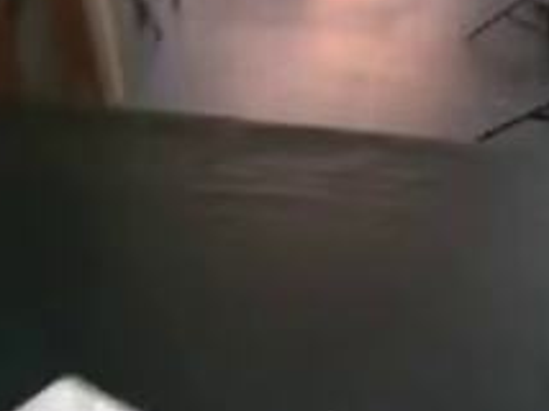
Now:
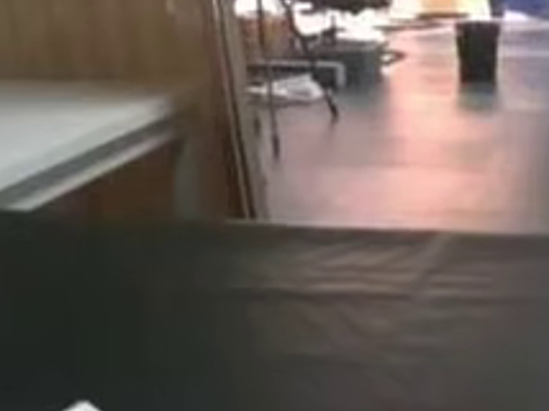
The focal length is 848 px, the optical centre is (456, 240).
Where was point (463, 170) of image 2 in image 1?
[371, 36]
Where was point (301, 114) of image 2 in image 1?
out of view
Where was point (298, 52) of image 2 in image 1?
out of view
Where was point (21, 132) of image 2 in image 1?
out of view
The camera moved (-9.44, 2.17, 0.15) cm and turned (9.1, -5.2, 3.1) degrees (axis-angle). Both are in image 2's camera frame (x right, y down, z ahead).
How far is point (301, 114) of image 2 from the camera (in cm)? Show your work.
In image 1: out of view, so can't triangulate
Depth by eye ≈ 464.6 cm
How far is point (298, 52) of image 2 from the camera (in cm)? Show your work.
In image 1: out of view, so can't triangulate
Depth by eye ≈ 541.0 cm
